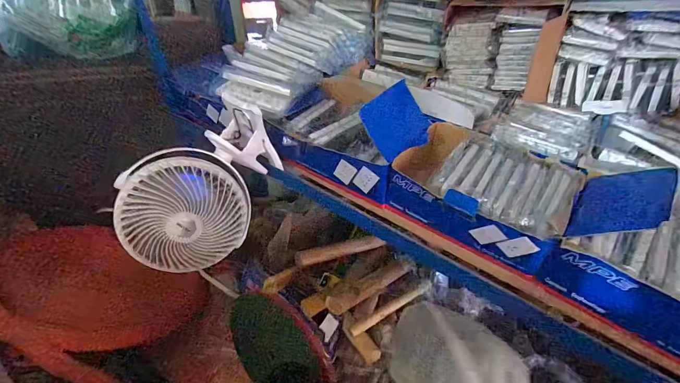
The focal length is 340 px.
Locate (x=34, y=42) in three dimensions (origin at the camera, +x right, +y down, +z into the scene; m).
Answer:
(-0.440, -0.215, 0.492)

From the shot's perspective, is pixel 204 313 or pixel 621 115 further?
pixel 204 313

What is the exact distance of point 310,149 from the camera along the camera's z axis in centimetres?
51.9

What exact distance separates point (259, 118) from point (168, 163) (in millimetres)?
142

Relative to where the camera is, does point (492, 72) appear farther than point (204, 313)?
No

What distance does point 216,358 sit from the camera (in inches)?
41.31

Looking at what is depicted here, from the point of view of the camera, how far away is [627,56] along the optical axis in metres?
0.496

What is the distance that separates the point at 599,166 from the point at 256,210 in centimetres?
78.1

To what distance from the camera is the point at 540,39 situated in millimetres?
524

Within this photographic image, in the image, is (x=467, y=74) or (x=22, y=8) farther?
(x=467, y=74)

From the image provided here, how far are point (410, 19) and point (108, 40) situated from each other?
519mm

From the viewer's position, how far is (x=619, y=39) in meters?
0.487

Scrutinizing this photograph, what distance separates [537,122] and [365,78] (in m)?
0.338

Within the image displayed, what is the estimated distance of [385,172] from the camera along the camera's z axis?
1.568 feet

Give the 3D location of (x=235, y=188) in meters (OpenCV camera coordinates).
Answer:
(-0.156, -0.004, 0.512)

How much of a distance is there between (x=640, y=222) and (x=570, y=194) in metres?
0.099

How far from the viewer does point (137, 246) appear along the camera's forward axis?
1.572 ft

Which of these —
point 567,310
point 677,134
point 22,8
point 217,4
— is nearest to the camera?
point 567,310

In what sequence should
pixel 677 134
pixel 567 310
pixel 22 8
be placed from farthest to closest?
pixel 677 134
pixel 22 8
pixel 567 310

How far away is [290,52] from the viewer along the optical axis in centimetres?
65.8

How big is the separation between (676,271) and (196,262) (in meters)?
0.582

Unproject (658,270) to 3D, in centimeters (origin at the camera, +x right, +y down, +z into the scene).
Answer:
(32.2, 8.0, 34.5)

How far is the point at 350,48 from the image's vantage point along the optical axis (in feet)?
2.300
